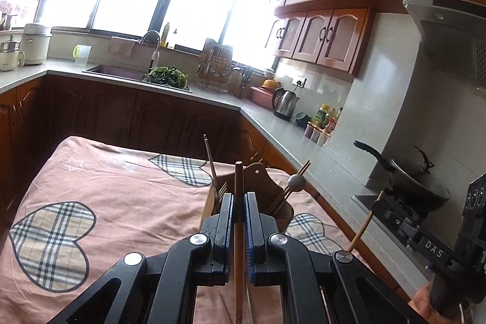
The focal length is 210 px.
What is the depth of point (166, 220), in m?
0.407
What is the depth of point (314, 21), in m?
1.272
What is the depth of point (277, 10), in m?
1.604
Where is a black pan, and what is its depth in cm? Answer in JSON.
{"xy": [412, 182], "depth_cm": 53.2}
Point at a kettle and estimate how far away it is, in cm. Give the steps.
Pixel: (284, 108)
Edges: (271, 99), (294, 108)
Size in the image = sqrt((294 - 271)^2 + (108 - 99)^2) = 25 px
True size: about 19.5 cm
Depth = focal length * true size / size in the image = 210 * 19.5 / 25 = 163.8 cm
